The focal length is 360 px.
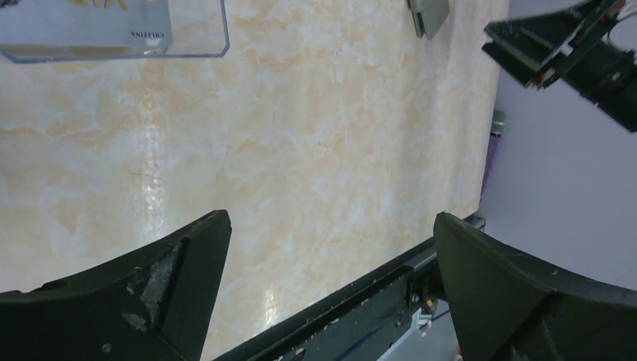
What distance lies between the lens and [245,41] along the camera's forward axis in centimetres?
26.6

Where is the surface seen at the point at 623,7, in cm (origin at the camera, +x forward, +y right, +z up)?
(34.7, 31.1, 17.6)

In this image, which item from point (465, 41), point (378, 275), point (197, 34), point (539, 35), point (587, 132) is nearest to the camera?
point (197, 34)

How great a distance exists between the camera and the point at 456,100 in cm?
59.8

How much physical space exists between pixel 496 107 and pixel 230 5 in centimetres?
75.9

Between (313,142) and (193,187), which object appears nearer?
(193,187)

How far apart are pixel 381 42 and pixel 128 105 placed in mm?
284

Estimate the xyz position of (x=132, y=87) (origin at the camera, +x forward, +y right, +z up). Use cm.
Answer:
(21.3, -11.1, 5.5)

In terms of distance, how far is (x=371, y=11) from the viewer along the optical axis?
14.78 inches

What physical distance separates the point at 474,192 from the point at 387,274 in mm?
360

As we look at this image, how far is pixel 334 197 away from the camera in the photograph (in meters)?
0.387

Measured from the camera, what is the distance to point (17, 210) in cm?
18.4

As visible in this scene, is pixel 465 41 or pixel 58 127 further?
pixel 465 41

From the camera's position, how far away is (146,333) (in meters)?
0.085

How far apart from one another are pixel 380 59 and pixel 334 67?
85 mm

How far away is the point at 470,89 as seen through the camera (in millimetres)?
639

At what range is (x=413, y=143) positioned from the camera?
1.658ft

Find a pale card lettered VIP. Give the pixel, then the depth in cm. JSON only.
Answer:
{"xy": [98, 6], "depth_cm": 17.9}
